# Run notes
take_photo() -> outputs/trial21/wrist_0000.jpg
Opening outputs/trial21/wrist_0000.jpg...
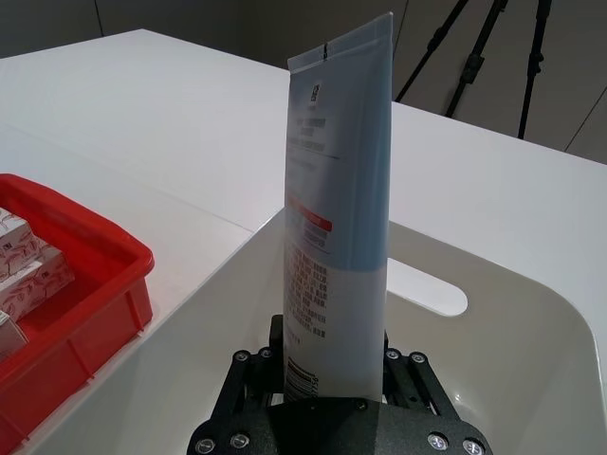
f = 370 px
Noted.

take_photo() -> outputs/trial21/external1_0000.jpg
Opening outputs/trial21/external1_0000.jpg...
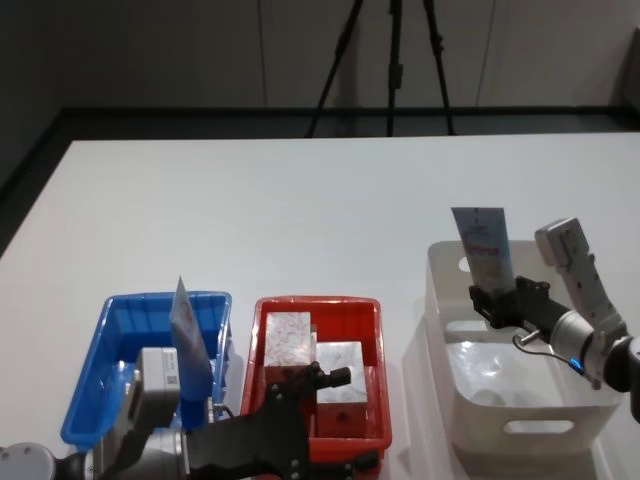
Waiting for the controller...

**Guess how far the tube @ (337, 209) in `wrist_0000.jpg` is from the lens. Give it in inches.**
4.4 inches

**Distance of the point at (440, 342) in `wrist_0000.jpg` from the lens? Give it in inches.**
12.0 inches

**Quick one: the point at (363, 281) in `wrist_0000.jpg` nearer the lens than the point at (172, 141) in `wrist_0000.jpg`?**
yes

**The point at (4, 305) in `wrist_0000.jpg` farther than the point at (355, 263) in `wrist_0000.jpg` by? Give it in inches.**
6.1 inches

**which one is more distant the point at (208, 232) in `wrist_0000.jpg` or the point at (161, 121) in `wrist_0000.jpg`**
the point at (161, 121) in `wrist_0000.jpg`

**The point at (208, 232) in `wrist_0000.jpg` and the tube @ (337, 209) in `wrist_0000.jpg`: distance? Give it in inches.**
13.1 inches

